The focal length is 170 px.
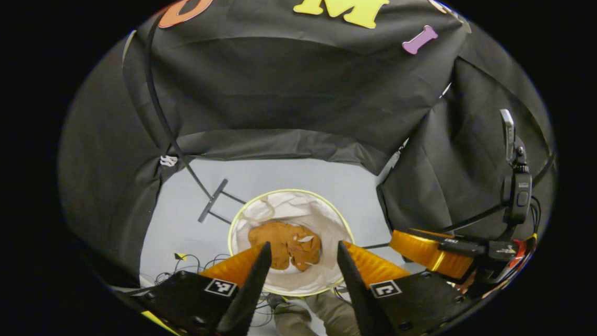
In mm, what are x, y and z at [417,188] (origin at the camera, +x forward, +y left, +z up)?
(732, -650, -127)

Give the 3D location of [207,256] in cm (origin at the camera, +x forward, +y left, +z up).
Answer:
(63.1, 46.9, -50.1)

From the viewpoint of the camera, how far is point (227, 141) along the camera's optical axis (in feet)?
2.75

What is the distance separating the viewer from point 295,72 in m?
0.53

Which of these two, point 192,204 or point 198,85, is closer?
point 198,85

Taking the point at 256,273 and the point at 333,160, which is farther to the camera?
the point at 333,160

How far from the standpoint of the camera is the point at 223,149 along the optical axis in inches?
34.50

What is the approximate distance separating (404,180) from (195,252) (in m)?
1.25

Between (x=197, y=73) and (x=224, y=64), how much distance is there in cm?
12.0

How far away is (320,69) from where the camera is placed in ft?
1.69

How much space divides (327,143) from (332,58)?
1.799 feet

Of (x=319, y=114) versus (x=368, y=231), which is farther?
(x=368, y=231)

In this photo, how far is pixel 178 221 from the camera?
2.268 ft

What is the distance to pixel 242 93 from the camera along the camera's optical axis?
58.1 centimetres

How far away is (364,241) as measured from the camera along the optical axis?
33.07 inches

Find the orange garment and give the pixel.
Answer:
(287,244)

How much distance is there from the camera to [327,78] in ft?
1.82

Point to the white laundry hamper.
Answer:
(320, 287)

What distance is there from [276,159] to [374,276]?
96.4cm
